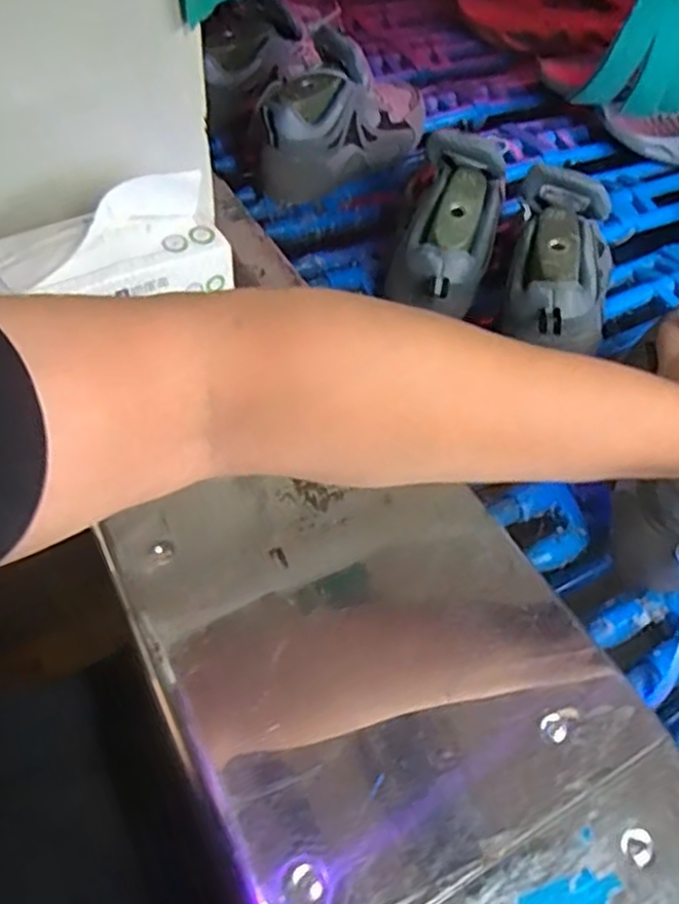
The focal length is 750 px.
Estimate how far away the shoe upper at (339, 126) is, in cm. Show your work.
Endpoints: (383, 81), (276, 202)
Actual size ≈ 17.2 cm
Size in the image = √((383 − 276)² + (202 − 81)²) = 162 px
Distance from the camera = focal length × actual size / size in the image = 750 × 17.2 / 162 = 79.6 cm
